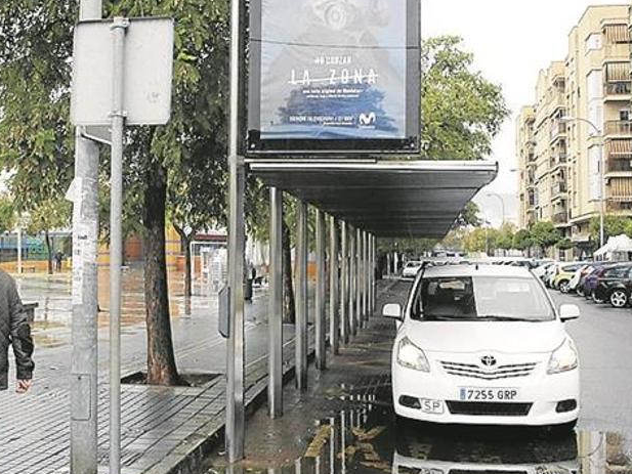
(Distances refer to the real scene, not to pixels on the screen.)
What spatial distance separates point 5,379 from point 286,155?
11.3 ft

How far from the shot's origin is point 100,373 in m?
11.9

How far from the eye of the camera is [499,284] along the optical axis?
993cm

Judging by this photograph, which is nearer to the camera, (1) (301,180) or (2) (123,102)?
(2) (123,102)

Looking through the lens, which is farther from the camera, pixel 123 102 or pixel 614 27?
pixel 614 27

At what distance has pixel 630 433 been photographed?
28.5ft

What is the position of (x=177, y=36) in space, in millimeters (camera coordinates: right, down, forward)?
(-1262, -1833, 8007)

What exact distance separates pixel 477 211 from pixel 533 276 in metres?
38.7

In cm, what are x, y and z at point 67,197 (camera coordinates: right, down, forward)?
(-187, -30, 656)

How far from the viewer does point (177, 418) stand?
337 inches

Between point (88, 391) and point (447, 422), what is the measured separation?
346 cm

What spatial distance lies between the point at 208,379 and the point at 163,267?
1677mm

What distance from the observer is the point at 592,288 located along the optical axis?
34518 mm

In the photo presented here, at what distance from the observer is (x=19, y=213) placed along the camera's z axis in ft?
33.8

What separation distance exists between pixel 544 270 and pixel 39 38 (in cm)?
4279

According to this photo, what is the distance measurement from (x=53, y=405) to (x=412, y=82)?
5.00 meters

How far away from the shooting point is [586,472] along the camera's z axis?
7126 mm

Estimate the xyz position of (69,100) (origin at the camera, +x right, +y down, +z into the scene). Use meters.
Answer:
(-2.52, -1.39, 8.93)

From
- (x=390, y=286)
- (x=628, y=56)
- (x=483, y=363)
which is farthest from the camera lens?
(x=628, y=56)

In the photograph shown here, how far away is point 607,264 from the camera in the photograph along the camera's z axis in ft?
117

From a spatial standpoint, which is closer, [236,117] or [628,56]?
[236,117]

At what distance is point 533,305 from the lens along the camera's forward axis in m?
9.60

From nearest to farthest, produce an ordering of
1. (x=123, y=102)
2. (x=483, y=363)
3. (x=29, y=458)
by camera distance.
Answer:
(x=123, y=102)
(x=29, y=458)
(x=483, y=363)
